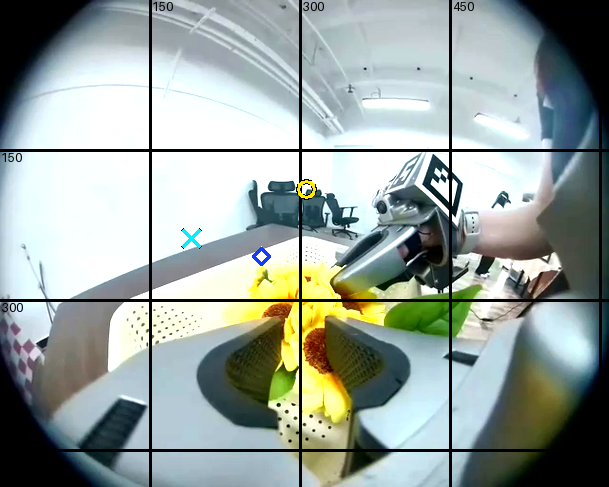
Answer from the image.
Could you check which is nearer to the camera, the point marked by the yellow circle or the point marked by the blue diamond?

It looks like the point marked by the blue diamond is nearer.

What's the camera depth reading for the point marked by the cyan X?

About 1.34 m from the camera.

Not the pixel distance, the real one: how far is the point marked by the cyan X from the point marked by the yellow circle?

About 2.32 m apart.

